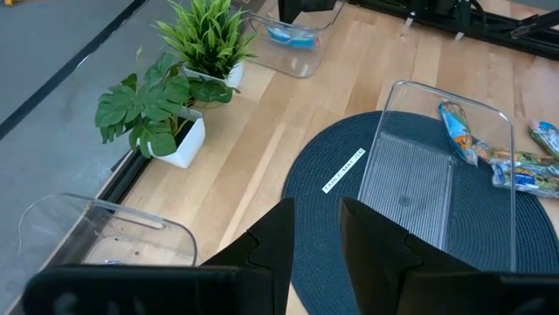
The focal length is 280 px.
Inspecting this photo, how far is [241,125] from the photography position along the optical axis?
17.79 inches

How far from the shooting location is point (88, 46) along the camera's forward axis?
5.603 feet

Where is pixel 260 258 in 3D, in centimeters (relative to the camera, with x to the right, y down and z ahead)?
(-0.5, 2.1, 6.0)

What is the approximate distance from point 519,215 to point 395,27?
0.427m

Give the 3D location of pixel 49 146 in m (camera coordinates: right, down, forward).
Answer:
(-1.122, -0.066, 1.347)

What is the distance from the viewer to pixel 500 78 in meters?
0.542

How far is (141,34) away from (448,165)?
6.425ft

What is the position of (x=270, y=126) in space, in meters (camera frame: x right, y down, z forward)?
(-0.019, -0.054, 0.454)

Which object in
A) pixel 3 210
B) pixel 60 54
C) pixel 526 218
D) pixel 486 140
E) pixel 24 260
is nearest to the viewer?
pixel 24 260

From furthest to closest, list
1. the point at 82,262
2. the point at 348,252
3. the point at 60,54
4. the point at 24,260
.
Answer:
the point at 60,54, the point at 82,262, the point at 24,260, the point at 348,252

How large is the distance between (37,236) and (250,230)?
1.059ft

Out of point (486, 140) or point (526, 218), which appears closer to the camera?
point (526, 218)

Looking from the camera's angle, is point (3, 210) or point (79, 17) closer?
point (3, 210)

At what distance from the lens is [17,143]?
4.423 ft

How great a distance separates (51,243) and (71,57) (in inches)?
71.57

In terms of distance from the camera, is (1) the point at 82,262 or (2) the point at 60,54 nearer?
(1) the point at 82,262

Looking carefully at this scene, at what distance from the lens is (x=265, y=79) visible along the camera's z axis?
504 mm

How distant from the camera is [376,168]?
0.424 meters

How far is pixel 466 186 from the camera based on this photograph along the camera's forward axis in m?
0.415

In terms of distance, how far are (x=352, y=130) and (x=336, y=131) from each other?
0.026 metres

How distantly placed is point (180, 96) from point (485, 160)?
443 mm

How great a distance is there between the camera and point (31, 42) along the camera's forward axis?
1.700 m

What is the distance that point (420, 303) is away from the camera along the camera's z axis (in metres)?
0.050
